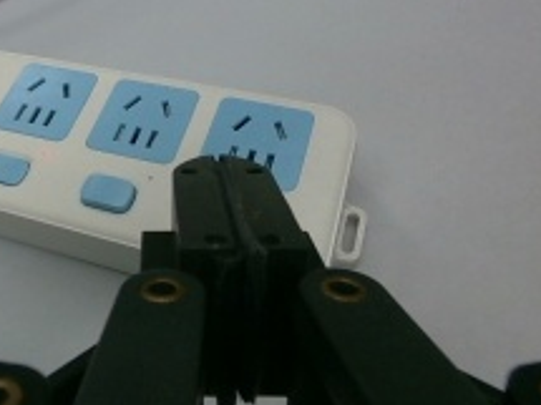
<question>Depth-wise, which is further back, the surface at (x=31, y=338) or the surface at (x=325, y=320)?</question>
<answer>surface at (x=31, y=338)</answer>
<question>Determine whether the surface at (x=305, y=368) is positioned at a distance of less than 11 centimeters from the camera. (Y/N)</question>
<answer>Y</answer>
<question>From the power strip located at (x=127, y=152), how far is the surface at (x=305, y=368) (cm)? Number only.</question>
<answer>12.8</answer>
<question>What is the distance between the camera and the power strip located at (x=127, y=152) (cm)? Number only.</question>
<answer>18.5</answer>
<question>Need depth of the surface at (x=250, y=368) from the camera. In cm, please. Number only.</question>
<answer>8.3</answer>
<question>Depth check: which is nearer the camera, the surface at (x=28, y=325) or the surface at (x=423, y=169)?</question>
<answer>surface at (x=28, y=325)</answer>
